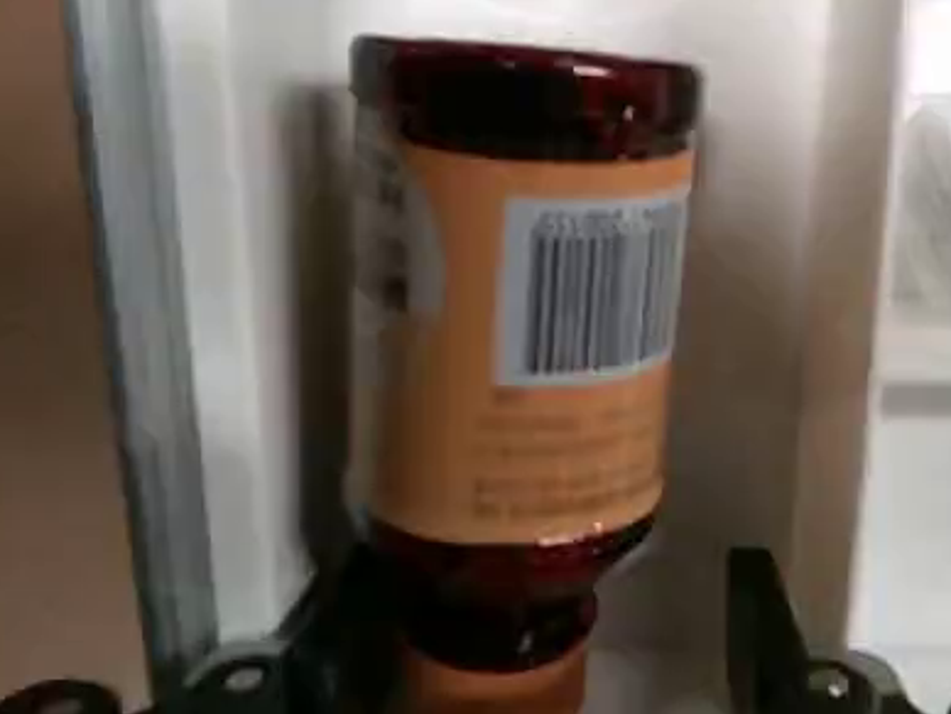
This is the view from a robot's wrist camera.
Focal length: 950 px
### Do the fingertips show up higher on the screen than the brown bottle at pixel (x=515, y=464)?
No.

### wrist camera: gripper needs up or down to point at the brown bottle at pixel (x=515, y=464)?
Camera frame says up.

